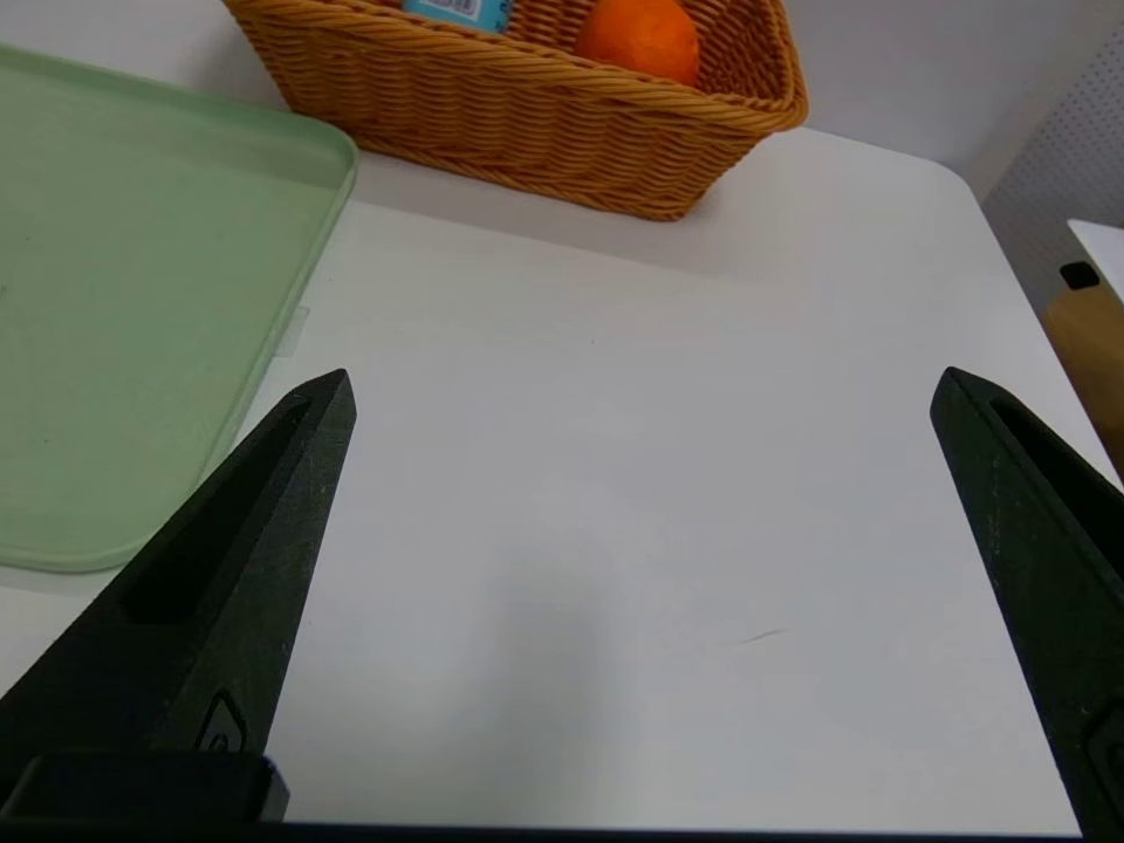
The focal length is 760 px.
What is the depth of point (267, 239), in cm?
35.0
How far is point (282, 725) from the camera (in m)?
0.219
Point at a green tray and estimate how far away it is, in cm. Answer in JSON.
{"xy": [77, 220], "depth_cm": 33.0}
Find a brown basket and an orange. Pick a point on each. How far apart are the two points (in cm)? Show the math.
Brown basket: at (478, 103), depth ≈ 37.3 cm
Orange: at (639, 36), depth ≈ 40.3 cm
Offset across the image ≈ 9.5 cm
Depth offset = 40.3 - 37.3 = 3.0 cm
Distance = sqrt(offset across the image^2 + depth offset^2) = sqrt(9.5^2 + 3.0^2) = 10.0 cm
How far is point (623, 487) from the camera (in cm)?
30.6
